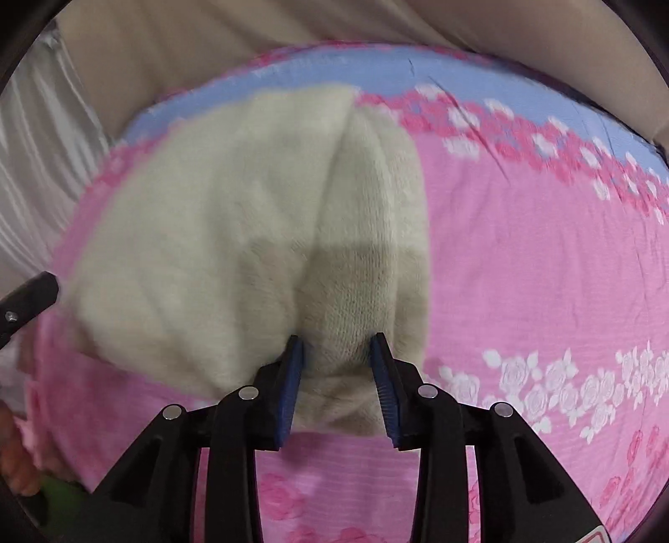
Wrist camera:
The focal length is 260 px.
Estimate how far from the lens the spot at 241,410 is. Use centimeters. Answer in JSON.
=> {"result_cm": 6.6}
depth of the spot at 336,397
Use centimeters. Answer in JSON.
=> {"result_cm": 11.8}
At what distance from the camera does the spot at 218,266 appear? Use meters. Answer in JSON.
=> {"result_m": 0.142}
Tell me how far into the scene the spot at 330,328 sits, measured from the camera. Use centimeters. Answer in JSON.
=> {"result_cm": 11.9}
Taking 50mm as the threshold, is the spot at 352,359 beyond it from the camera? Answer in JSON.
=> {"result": true}
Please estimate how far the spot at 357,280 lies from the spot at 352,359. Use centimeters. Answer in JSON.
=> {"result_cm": 3.7}
